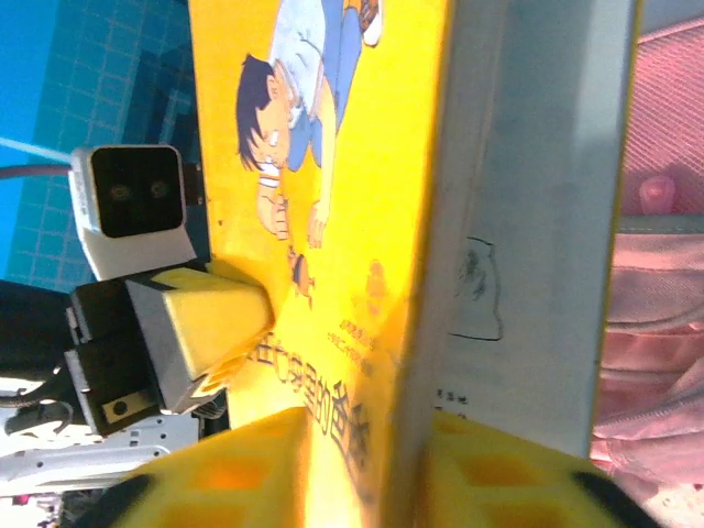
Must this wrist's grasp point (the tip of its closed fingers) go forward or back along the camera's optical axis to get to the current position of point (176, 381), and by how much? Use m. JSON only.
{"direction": "forward", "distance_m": 0.069}

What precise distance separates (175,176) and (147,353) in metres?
0.090

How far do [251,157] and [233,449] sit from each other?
10.0 cm

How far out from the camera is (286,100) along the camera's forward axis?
0.393 ft

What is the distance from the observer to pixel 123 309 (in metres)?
0.190

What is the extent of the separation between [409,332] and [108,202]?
179mm

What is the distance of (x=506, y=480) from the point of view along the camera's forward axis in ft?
0.222

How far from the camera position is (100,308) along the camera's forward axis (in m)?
0.184

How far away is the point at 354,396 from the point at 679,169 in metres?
0.195

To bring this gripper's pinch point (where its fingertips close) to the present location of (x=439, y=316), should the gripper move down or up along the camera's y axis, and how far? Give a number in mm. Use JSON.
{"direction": "up", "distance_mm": 27}

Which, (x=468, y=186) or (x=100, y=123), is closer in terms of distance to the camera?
(x=468, y=186)

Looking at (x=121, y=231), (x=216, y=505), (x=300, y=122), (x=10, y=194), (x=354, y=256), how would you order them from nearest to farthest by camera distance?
1. (x=216, y=505)
2. (x=354, y=256)
3. (x=300, y=122)
4. (x=121, y=231)
5. (x=10, y=194)

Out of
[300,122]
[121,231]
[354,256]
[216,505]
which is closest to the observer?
[216,505]

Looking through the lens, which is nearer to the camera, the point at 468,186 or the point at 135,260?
the point at 468,186

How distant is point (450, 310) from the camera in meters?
0.072

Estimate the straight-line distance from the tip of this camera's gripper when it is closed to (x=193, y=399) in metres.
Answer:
0.104

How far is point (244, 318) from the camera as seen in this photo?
0.501 ft

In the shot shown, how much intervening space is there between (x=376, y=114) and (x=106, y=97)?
28.90 inches

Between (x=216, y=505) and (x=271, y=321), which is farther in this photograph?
(x=271, y=321)

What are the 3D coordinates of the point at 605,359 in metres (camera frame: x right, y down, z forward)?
(0.128, 0.046, 0.217)

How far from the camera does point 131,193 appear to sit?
0.202 m

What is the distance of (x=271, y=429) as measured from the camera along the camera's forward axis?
80mm

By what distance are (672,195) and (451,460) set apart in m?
0.191

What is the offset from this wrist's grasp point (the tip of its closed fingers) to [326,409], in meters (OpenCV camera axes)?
(-0.008, -0.002, 0.007)

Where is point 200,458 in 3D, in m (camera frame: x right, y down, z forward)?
(-0.025, 0.031, 0.071)

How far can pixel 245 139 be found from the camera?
5.74 inches

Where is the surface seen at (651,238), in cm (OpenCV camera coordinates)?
(13.6, -1.4, 19.5)
